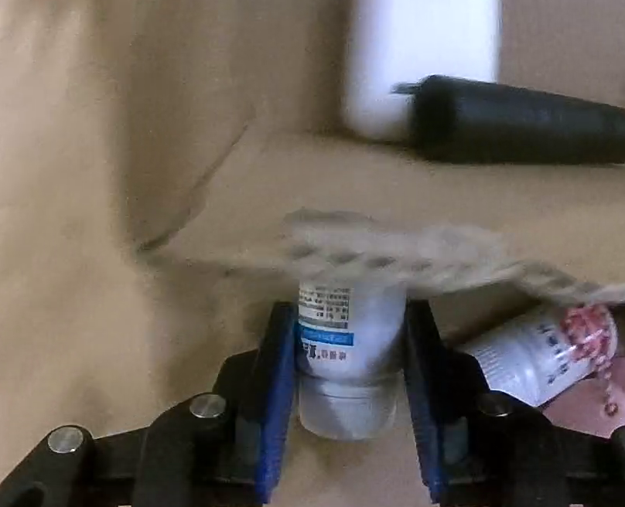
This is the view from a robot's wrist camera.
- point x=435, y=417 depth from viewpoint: 8.1 centimetres.
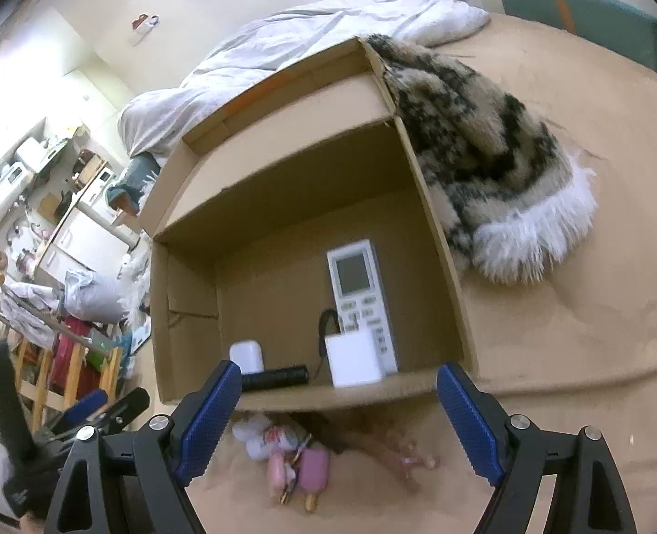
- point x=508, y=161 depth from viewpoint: 22.5 centimetres.
